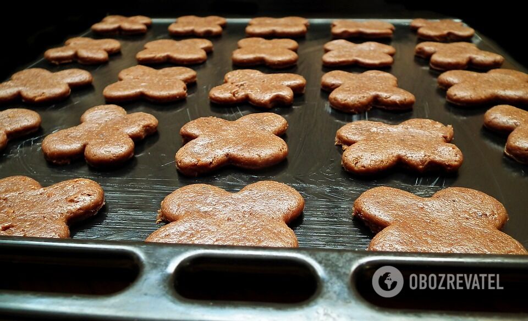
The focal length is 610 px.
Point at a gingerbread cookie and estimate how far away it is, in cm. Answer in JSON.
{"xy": [230, 216], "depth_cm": 26.0}
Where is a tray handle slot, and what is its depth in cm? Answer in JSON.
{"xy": [246, 279], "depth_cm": 22.0}
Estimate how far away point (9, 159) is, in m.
0.333
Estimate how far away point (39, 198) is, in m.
0.281
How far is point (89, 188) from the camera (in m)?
0.287
